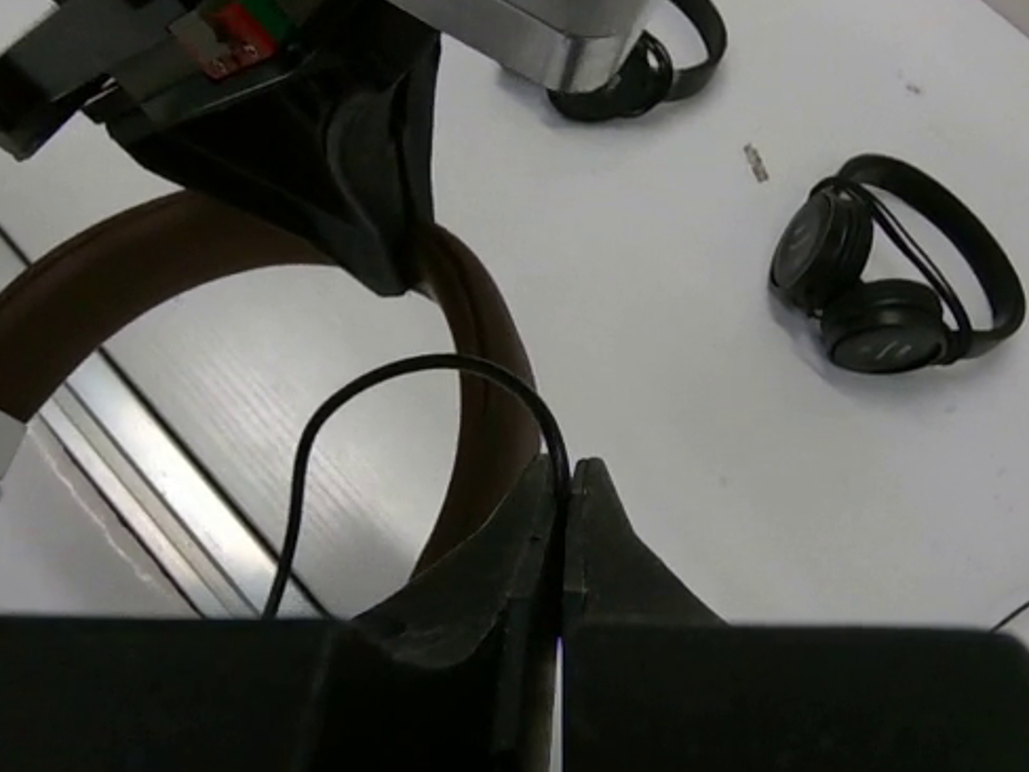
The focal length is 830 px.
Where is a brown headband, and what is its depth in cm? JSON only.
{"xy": [182, 239], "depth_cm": 21.8}
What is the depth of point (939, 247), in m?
0.563
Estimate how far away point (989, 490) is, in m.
0.490
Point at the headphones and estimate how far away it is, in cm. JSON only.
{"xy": [884, 327], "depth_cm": 45.2}
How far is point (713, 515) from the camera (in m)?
0.446
